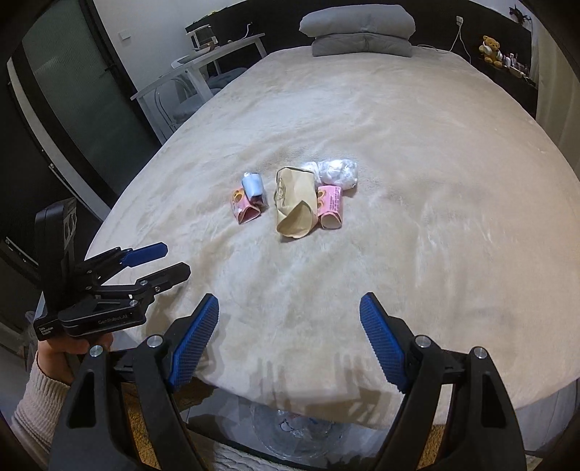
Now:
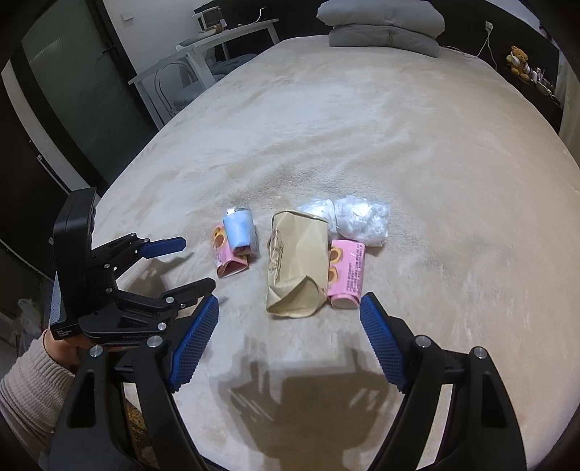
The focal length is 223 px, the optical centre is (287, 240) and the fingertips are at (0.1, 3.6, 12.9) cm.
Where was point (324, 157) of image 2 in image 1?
[310, 140]
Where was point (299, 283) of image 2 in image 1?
[297, 205]
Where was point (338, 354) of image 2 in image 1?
[331, 256]
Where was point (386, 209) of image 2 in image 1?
[353, 162]
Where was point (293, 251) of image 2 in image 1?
[292, 190]
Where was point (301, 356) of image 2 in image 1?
[304, 262]
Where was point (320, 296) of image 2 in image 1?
[312, 216]
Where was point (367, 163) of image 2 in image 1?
[341, 141]
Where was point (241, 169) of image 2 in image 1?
[249, 153]
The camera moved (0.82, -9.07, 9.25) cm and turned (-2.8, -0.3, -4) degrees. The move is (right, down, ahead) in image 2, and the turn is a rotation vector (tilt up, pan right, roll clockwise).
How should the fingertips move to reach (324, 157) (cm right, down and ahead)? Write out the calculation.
Same point in image 1: (310, 140)
Lens distortion: too large to triangulate
Depth ≈ 29.0 cm
Right of the camera ≈ 5.2 cm
Down from the camera ≈ -11.4 cm
From the fingertips = (right, down, depth) − fingertips = (5.2, -11.4, 29.0) − (0.1, 3.6, 12.9) = (5.1, -15.0, 16.1) cm
Between the fingers? no
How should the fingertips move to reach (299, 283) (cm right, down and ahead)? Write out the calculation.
Same point in image 1: (297, 205)
Lens distortion: small
Without the rotation = (297, 205) rotated by (2.8, 0.3, 4) degrees = (301, 195)
Parallax in y = 195 − 283 = -88 px
Pixels from centre = 195 − 240 = -45 px
Depth = (focal length × move down − pixels from centre × move ahead) / parallax = (223 × (-9.07) − (-45) × 9.25) / (-88) = (-2022.61 − (-416.25)) / (-88) = -1606.36 / (-88) = 18.3 cm
Right of the camera = (x − centre x) × depth / focal length = (299 − 287) × 18.3 / 223 = 1.0 cm
Down from the camera = (y − centre y) × depth / focal length = (283 − 240) × 18.3 / 223 = 3.5 cm
From the fingertips = (right, down, depth) − fingertips = (1.0, 3.5, 18.3) − (0.1, 3.6, 12.9) = (0.9, -0.1, 5.4) cm
Between the fingers? no
